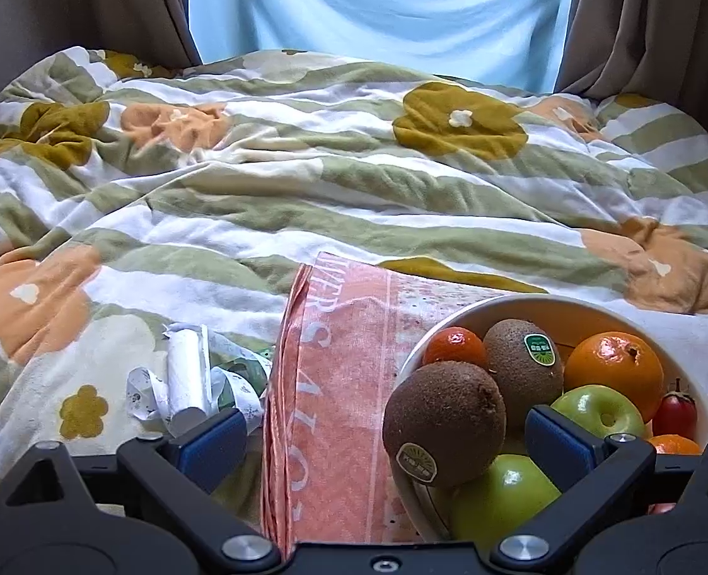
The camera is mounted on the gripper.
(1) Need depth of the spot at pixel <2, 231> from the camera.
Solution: 60 cm
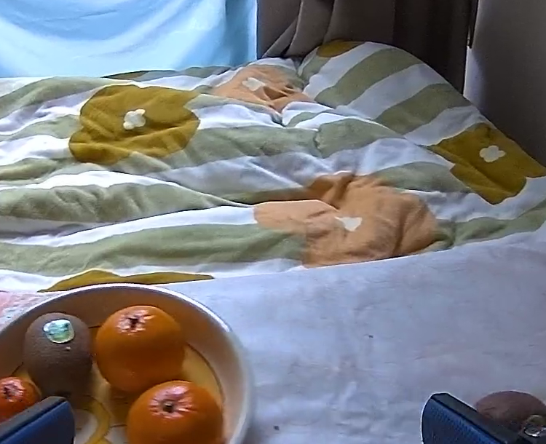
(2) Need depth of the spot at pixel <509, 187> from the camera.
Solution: 92 cm
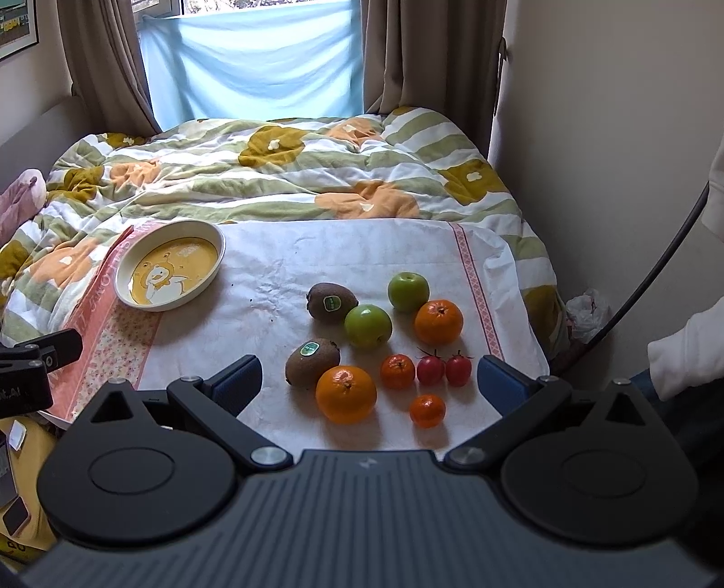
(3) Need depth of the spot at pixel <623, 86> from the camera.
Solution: 57 cm
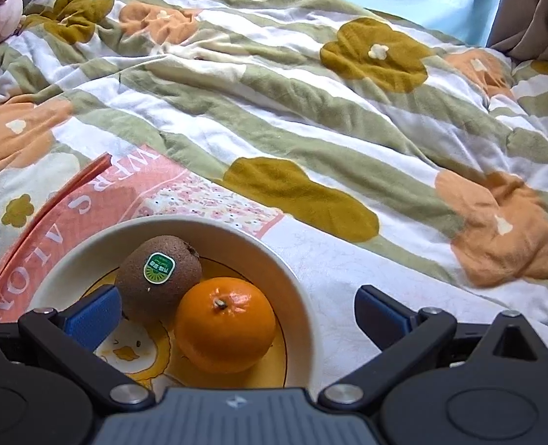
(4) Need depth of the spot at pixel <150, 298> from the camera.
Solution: 22 cm
